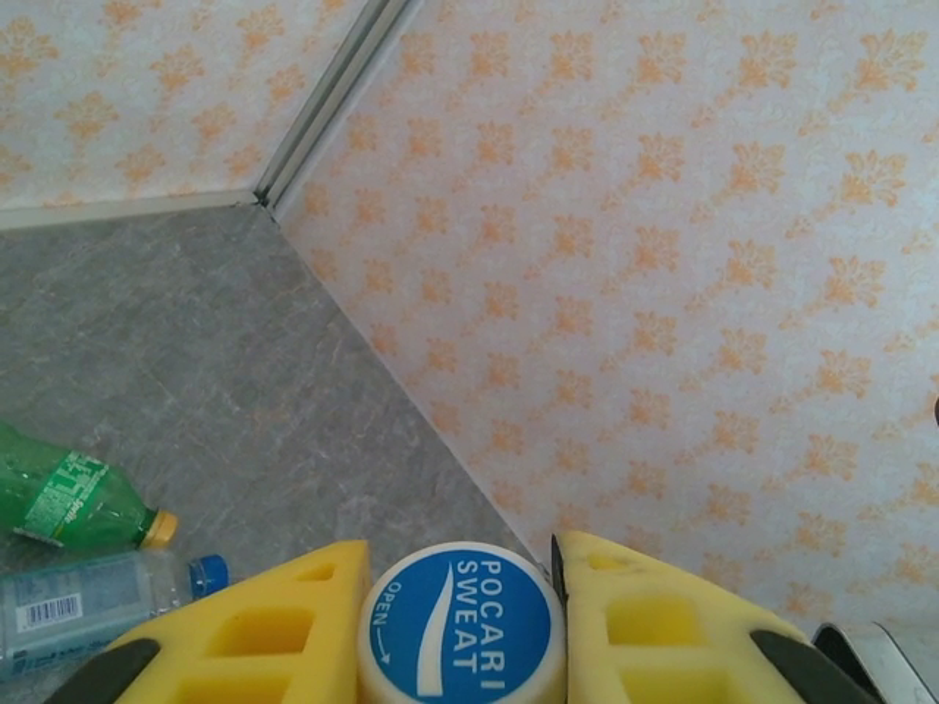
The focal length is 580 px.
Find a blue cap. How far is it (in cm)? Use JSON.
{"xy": [207, 571], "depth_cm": 43.2}
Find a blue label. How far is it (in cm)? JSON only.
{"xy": [461, 619], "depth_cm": 7.6}
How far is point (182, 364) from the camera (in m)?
0.57
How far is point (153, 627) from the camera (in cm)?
6.5
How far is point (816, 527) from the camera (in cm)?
63.1
